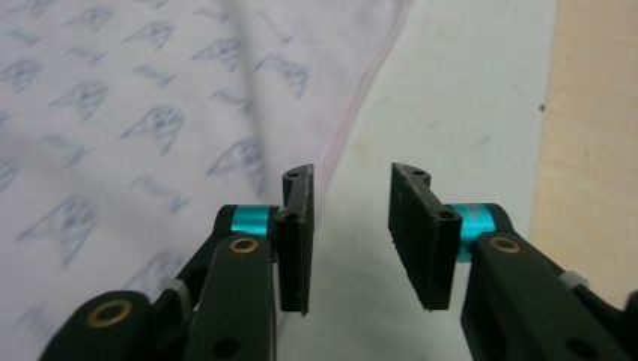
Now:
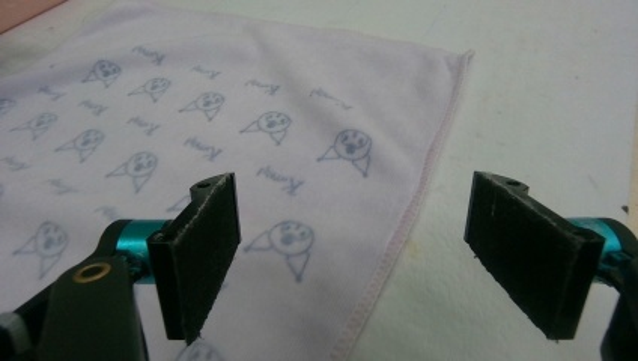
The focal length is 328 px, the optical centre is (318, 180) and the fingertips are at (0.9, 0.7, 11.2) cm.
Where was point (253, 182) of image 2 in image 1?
[208, 104]
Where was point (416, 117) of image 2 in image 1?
[355, 44]
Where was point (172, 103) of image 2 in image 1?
[115, 32]
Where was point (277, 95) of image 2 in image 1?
[227, 22]
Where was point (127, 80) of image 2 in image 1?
[62, 9]
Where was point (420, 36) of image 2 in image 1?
out of view
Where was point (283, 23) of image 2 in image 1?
out of view
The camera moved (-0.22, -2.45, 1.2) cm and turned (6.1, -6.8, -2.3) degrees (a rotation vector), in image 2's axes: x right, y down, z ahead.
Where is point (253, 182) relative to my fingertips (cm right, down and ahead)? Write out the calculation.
Same point in image 1: (208, 104)
Lens distortion: small
Without the rotation = (208, 104) rotated by (-6.1, 6.8, 2.3) degrees = (254, 138)
Parallax in y = 138 - 182 = -44 px
Pixels from centre = 138 - 180 = -42 px
Depth = (focal length * move down - pixels from centre * move ahead) / parallax = (328 * (-2.45) - (-42) * 1.2) / (-44) = (-803.6 - (-50.4)) / (-44) = -753.2 / (-44) = 17.1 cm
Right of the camera = (x - centre x) * depth / focal length = (253 - 318) * 17.1 / 328 = -3.4 cm
Down from the camera = (y - centre y) * depth / focal length = (182 - 180) * 17.1 / 328 = 0.1 cm
From the fingertips = (right, down, depth) - fingertips = (-3.4, 0.1, 17.1) - (0.9, 0.7, 11.2) = (-4.3, -0.6, 5.9) cm
Between the fingers? no
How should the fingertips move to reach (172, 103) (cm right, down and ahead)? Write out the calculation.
Same point in image 1: (115, 32)
Lens distortion: small
Without the rotation = (115, 32) rotated by (-6.1, 6.8, 2.3) degrees = (177, 73)
Parallax in y = 73 - 103 = -30 px
Pixels from centre = 73 - 180 = -107 px
Depth = (focal length * move down - pixels from centre * move ahead) / parallax = (328 * (-2.45) - (-107) * 1.2) / (-30) = (-803.6 - (-128.4)) / (-30) = -675.2 / (-30) = 22.5 cm
Right of the camera = (x - centre x) * depth / focal length = (172 - 318) * 22.5 / 328 = -10.0 cm
Down from the camera = (y - centre y) * depth / focal length = (103 - 180) * 22.5 / 328 = -5.3 cm
From the fingertips = (right, down, depth) - fingertips = (-10.0, -5.3, 22.5) - (0.9, 0.7, 11.2) = (-10.9, -6.0, 11.3) cm
Between the fingers? no
